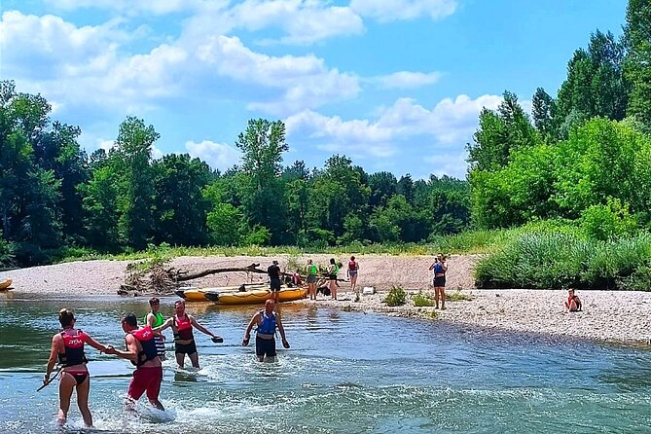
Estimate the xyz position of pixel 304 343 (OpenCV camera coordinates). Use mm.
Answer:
(-620, 3680, 21953)

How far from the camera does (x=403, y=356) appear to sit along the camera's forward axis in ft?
65.1

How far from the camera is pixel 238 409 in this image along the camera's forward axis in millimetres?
14125

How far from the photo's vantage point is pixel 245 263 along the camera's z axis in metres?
48.6

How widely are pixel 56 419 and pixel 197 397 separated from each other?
2.91 meters

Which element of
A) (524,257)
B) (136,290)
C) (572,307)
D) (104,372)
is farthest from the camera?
(136,290)

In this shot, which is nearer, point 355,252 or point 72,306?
point 72,306

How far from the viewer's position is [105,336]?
78.6 ft

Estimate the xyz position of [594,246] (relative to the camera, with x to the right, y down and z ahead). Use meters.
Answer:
(11.95, 1.32, 33.72)

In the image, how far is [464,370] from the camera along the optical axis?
17.9 m

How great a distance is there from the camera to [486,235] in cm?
5022

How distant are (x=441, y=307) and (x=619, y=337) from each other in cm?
788

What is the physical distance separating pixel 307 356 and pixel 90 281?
104 feet

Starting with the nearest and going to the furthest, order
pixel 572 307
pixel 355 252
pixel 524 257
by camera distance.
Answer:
pixel 572 307
pixel 524 257
pixel 355 252

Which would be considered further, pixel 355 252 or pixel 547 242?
pixel 355 252

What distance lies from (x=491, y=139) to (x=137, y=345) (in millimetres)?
63537

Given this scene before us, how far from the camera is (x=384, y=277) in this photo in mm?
44156

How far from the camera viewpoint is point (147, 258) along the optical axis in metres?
53.0

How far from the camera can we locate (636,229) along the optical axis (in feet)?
133

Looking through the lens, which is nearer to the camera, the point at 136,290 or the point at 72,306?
the point at 72,306

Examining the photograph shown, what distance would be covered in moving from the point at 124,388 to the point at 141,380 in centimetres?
378

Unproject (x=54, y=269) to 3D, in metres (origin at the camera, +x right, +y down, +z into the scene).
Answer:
(-20.08, 3.86, 56.22)

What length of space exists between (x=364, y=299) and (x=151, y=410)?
21.4 m
